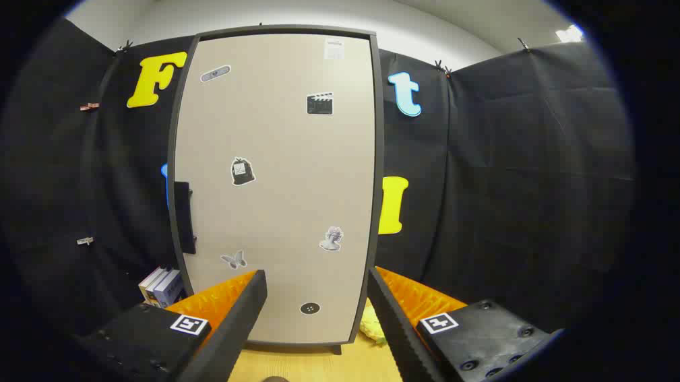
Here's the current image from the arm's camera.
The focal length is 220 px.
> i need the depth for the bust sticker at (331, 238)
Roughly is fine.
36 centimetres.
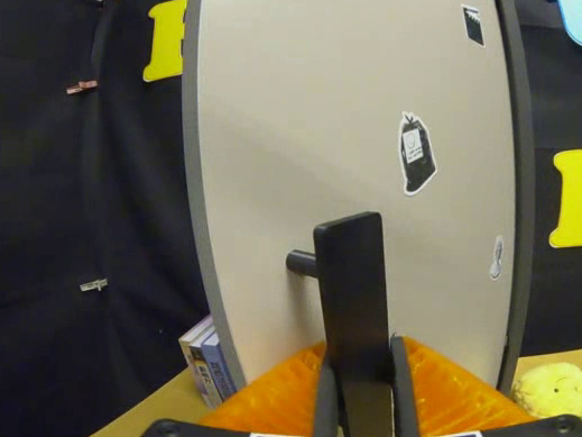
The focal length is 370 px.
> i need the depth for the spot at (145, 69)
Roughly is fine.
98 centimetres.
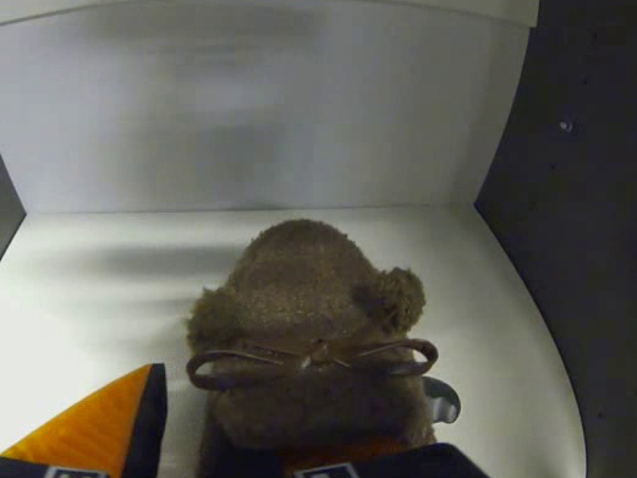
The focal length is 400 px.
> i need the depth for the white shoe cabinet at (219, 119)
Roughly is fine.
21 centimetres.
